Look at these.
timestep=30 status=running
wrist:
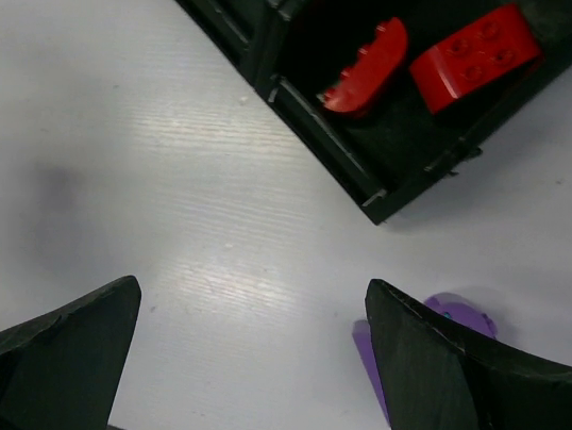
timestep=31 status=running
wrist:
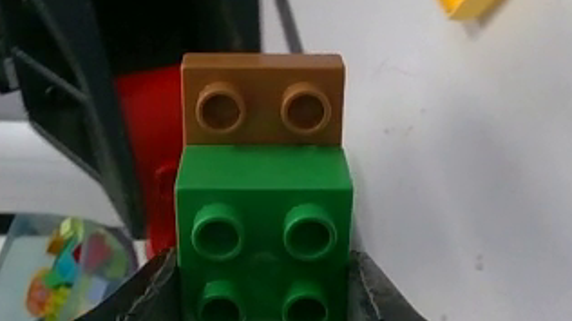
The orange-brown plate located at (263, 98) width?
Around 1.8 cm, I'd say.

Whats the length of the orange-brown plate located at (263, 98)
I'd put the orange-brown plate located at (263, 98) at 3.2 cm.

